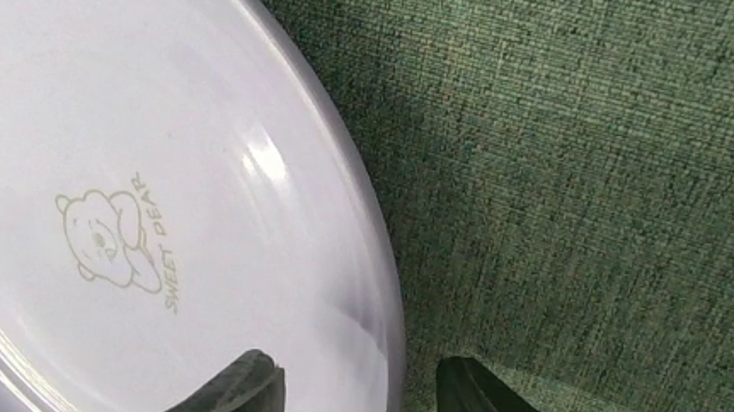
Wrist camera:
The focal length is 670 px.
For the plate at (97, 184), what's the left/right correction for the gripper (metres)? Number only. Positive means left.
+0.070

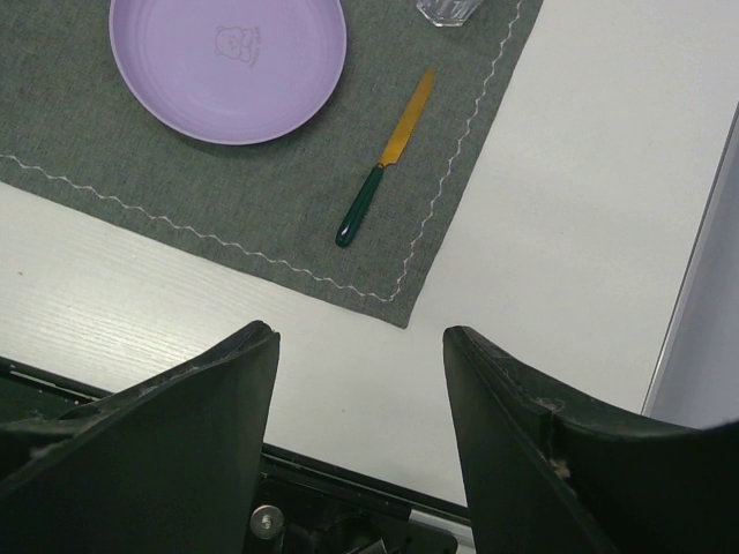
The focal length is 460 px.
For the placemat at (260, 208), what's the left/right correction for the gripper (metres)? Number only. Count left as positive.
+0.095

